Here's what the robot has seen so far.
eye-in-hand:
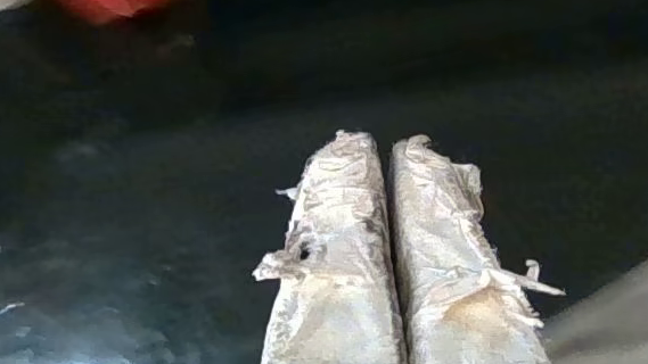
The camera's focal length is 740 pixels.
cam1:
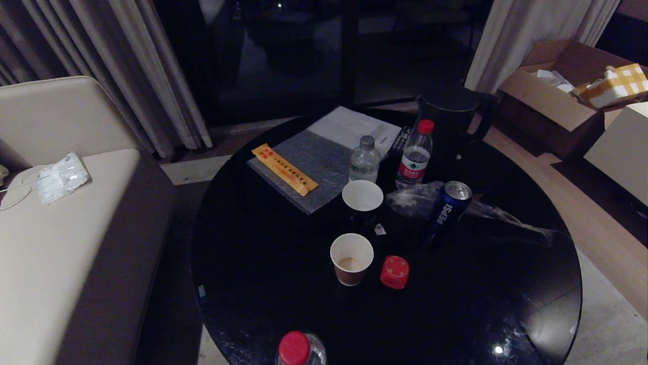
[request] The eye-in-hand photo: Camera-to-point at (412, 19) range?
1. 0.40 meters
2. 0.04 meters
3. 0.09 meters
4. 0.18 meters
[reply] 1
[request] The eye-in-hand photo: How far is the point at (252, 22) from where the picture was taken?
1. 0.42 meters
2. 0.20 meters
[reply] 1
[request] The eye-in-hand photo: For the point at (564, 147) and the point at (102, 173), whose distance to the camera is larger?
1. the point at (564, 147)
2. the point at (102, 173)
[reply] 2
